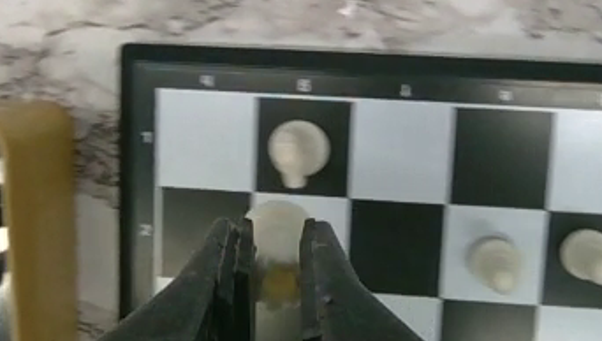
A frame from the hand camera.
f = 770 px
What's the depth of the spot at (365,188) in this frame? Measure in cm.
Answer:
25.0 cm
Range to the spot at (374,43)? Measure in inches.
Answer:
10.1 in
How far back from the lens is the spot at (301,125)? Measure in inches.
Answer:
9.6 in
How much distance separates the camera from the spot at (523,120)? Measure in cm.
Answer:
24.0 cm
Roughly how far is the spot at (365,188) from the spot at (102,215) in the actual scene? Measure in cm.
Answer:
9.8 cm
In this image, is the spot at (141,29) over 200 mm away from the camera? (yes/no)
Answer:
yes
